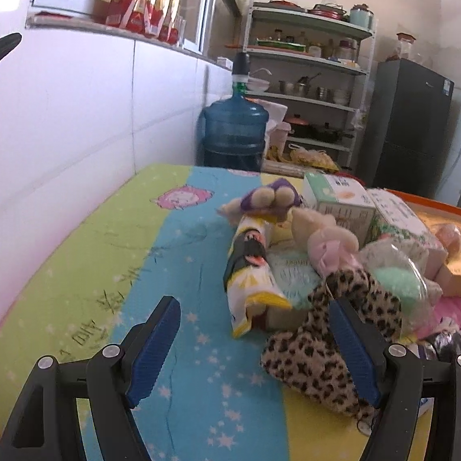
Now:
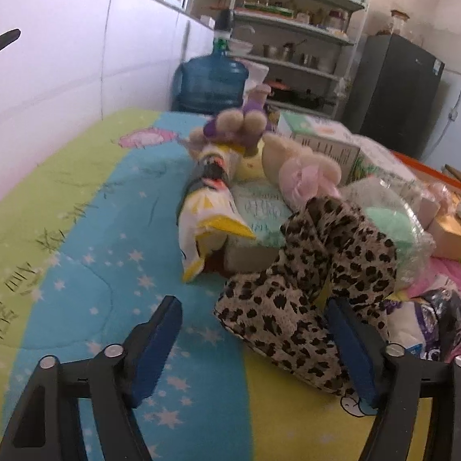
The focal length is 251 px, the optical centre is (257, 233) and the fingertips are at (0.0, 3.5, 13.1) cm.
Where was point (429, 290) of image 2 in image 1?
[433, 333]
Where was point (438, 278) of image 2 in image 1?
[443, 321]
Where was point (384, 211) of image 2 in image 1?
[394, 271]
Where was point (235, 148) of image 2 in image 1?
[268, 219]
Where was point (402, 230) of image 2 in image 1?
[409, 287]
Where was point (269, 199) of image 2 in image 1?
[299, 265]
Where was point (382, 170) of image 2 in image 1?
[395, 229]
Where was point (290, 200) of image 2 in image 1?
[317, 267]
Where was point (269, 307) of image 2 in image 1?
[301, 356]
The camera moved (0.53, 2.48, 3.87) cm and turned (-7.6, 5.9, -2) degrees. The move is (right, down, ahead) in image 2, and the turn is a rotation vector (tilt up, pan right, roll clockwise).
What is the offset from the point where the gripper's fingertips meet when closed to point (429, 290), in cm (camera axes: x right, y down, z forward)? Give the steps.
Match in image 1: (433, 333)
Lens distortion: too large to triangulate
Depth ≈ 13.6 cm
Right of the camera ≈ 11.6 cm
Down from the camera ≈ 3.8 cm
From the fingertips = (right, down, depth) - fingertips = (11.6, 3.8, 13.6) - (0.0, 3.5, 13.1) = (11.6, 0.3, 0.5) cm
Between the fingers? no
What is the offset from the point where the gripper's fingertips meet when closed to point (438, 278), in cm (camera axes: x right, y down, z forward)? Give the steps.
Match in image 1: (443, 321)
Lens distortion: too large to triangulate
Depth ≈ 16.3 cm
Right of the camera ≈ 14.8 cm
Down from the camera ≈ 3.7 cm
From the fingertips = (right, down, depth) - fingertips = (14.8, 3.7, 16.3) - (0.0, 3.5, 13.1) = (14.8, 0.2, 3.2) cm
Between the fingers? no
